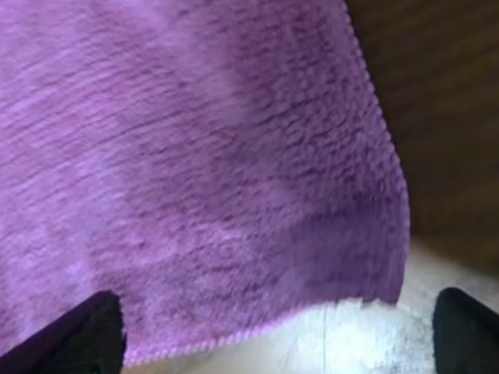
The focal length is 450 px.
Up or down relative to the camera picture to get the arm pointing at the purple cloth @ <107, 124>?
up
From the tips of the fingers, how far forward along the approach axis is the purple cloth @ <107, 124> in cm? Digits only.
4.9
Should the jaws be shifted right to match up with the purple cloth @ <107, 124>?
No
